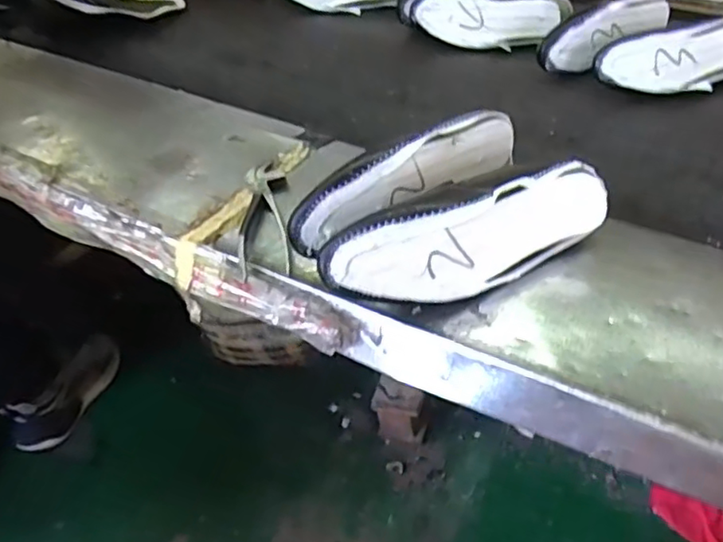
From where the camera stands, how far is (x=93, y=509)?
1246 mm

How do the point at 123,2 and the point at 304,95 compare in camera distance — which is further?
the point at 123,2

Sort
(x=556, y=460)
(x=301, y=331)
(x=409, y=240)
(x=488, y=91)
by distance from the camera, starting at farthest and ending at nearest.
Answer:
(x=556, y=460) → (x=488, y=91) → (x=301, y=331) → (x=409, y=240)

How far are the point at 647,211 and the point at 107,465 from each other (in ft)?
3.77

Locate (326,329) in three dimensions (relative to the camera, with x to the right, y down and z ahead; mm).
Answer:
(-29, 54, 586)

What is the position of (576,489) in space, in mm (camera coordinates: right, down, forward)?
(407, 414, 1101)

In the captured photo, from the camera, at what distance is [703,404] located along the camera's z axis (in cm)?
43.9

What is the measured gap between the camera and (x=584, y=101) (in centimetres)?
87.9

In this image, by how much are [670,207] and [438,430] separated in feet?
2.41

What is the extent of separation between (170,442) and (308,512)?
1.123 feet

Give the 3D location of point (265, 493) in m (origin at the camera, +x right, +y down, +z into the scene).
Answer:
(-0.174, 0.425, 1.224)

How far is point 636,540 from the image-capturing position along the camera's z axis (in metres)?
1.02

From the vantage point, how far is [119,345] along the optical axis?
58.61 inches

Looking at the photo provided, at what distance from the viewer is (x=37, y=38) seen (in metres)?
1.17

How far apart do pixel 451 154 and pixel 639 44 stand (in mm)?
411

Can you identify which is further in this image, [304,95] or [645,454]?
[304,95]

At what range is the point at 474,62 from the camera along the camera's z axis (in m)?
1.00

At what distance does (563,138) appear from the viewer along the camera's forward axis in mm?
801

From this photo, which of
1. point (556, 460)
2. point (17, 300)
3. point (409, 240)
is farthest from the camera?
point (17, 300)

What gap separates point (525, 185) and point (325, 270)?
190mm

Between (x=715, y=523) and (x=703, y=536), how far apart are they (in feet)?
0.11

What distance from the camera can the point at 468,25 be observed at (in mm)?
1006

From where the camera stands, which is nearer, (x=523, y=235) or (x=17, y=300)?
(x=523, y=235)
